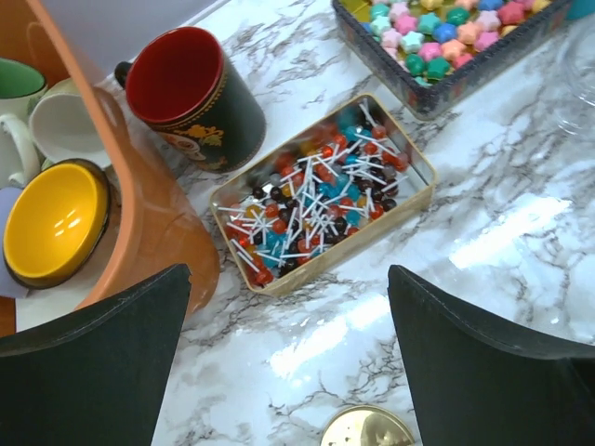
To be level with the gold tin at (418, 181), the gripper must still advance 7.1 inches.
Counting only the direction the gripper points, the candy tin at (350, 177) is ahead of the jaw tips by 7.3 inches.
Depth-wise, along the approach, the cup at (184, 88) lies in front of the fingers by 11.4 inches.
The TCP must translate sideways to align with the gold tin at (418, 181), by 4.8 inches right.
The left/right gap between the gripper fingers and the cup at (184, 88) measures 4.7 inches left.
